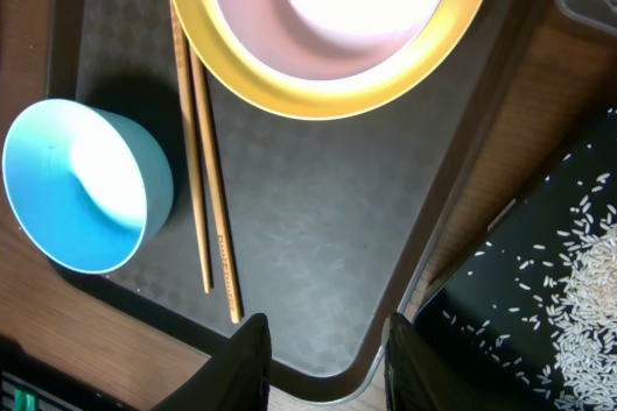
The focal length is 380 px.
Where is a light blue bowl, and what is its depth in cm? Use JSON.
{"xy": [86, 172], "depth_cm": 30.3}
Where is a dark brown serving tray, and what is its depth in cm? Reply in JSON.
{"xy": [343, 185], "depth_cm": 25.1}
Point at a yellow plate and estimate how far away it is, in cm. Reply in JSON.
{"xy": [305, 99], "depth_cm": 23.2}
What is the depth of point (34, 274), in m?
0.35
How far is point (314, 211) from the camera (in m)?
0.26
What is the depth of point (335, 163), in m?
0.25
